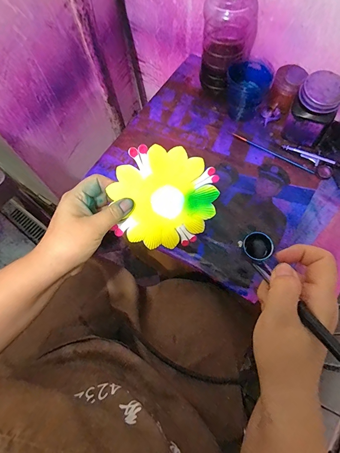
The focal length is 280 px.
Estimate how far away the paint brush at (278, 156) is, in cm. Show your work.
Edges: (231, 133), (315, 173)
Actual span parallel to the image plane ≈ 16.2 cm
Span in pixels = √((315 − 231)² + (173 − 133)²) = 93 px
Distance = focal length × actual span ÷ span in pixels = 280 × 16.2 ÷ 93 = 48.8 cm
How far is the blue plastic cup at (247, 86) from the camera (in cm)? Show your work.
Edges: (250, 59), (250, 119)
Actual span parallel to the image plane ≈ 10.6 cm
Span in pixels = 119 − 59 = 60 px
Distance = focal length × actual span ÷ span in pixels = 280 × 10.6 ÷ 60 = 49.5 cm
